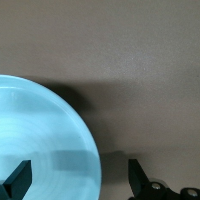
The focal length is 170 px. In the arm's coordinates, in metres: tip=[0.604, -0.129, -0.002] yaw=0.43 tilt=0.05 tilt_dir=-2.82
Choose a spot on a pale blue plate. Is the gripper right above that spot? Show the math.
Pale blue plate: at (18, 131)
Spot straight below the gripper: (79, 162)
Error right in the picture ≈ -0.060 m
Error up in the picture ≈ 0.033 m
Picture right, in the arm's axes = (cos(yaw), sin(yaw)) = (cos(0.43), sin(0.43)) = (0.909, 0.417)
Picture up, in the arm's axes = (-sin(yaw), cos(yaw)) = (-0.417, 0.909)
Move = error right * picture right + error up * picture up = -0.060 * (0.909, 0.417) + 0.033 * (-0.417, 0.909) = (-0.068, 0.005) m
Goal = tip + move = (0.604, -0.129) + (-0.068, 0.005) = (0.536, -0.124) m
Length of the move = sqrt((-0.068)^2 + 0.005^2) = 0.068 m
Lined up (within 0.02 m)? 0.068 >= 0.02, so no
